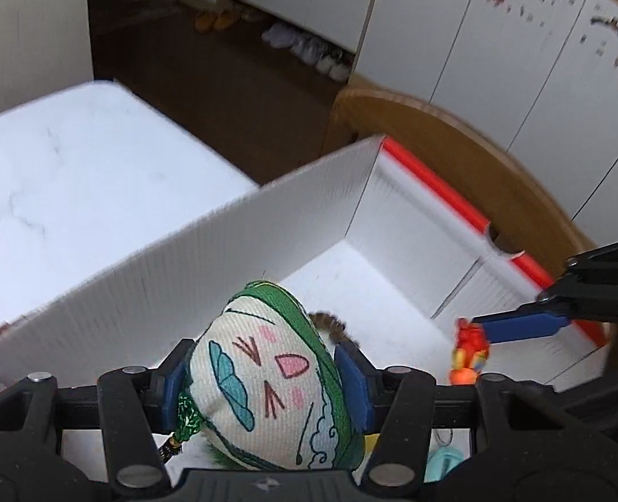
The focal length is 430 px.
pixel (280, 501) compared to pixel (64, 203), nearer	Pixel (280, 501).
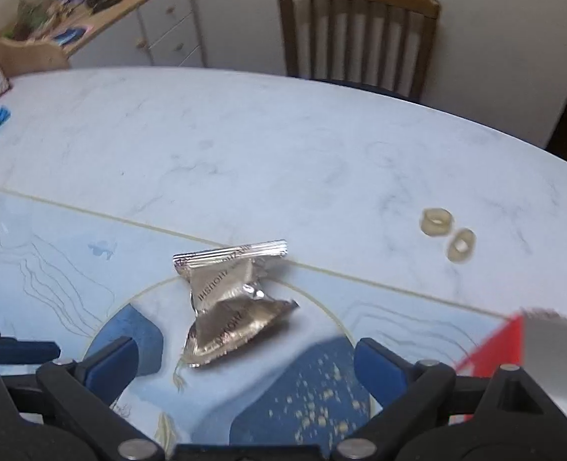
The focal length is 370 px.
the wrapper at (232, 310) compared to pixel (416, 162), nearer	The wrapper at (232, 310).
